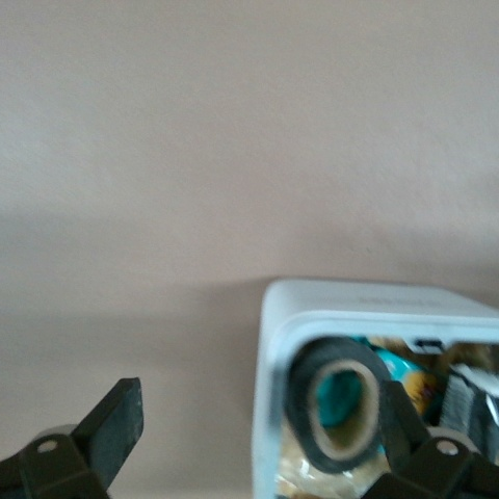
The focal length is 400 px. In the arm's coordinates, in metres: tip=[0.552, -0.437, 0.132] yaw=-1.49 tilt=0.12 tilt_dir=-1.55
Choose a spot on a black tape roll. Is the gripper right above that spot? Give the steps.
Black tape roll: pixel (337, 449)
Going straight down, the gripper lands at: (257, 380)
Gap right in the image ≈ 0.035 m
Gap up in the image ≈ -0.033 m
Image right, in the arm's axes = (cos(yaw), sin(yaw)) = (cos(-1.49), sin(-1.49)) = (0.081, -0.997)
Image up, in the arm's axes = (-sin(yaw), cos(yaw)) = (0.997, 0.081)
Move = gap right × image right + gap up × image up = 0.035 × (0.081, -0.997) + (-0.033) × (0.997, 0.081) = (-0.030, -0.038) m
Target = tip + move = (0.552, -0.437) + (-0.030, -0.038) = (0.522, -0.475) m
Length of the move = √((-0.030)² + (-0.038)²) = 0.048 m
Lined up (within 0.02 m)? 0.048 ≥ 0.02, so no
